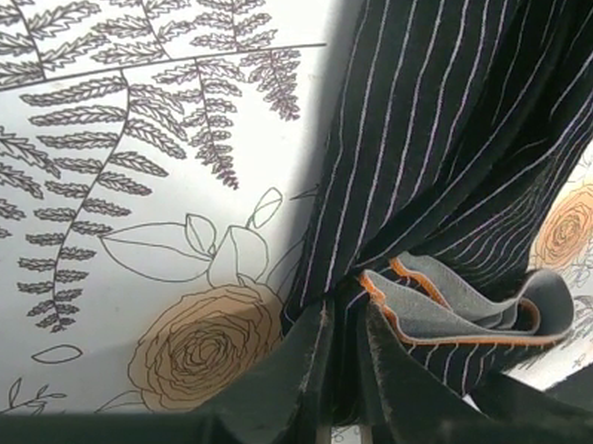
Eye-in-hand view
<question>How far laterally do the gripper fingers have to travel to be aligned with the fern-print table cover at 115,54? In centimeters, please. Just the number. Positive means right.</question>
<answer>-3.8</answer>
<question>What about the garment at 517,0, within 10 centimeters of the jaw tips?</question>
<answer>yes</answer>
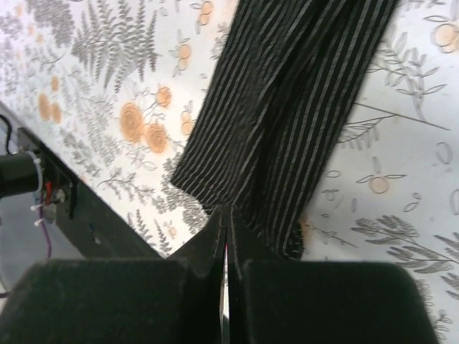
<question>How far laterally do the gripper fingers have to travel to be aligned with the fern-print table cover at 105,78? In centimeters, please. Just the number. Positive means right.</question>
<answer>-13.2</answer>
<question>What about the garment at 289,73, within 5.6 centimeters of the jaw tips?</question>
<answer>no</answer>
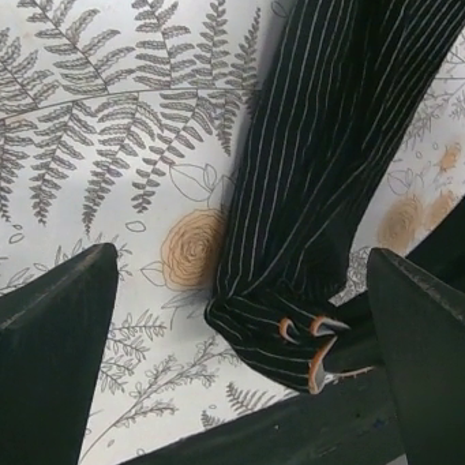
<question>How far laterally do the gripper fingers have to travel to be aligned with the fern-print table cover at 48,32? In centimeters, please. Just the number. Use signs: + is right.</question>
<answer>-6.2</answer>
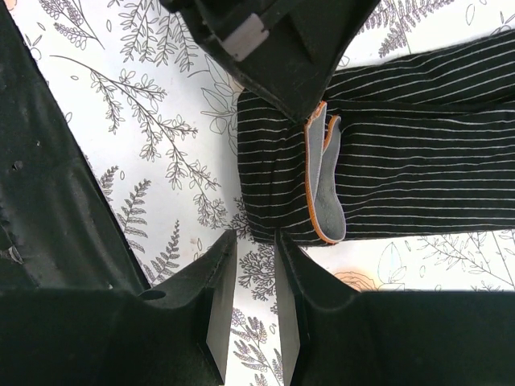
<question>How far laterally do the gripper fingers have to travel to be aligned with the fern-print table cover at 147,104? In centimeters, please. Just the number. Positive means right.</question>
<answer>-5.9</answer>
